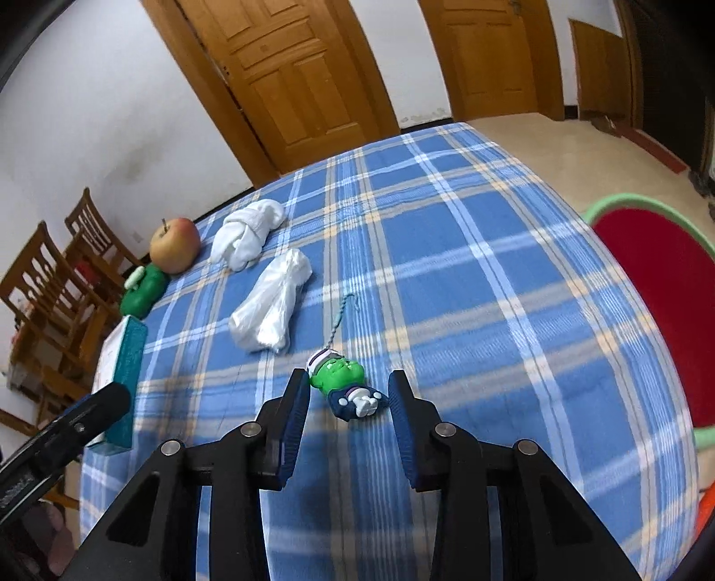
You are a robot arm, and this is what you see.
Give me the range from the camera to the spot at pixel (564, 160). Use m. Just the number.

0.986

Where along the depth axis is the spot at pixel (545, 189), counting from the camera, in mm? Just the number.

173

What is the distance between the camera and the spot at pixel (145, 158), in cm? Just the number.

123.9

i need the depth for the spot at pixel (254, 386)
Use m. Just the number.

0.161

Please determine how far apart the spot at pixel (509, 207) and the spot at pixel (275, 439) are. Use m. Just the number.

0.210

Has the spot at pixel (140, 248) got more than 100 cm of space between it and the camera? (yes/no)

yes

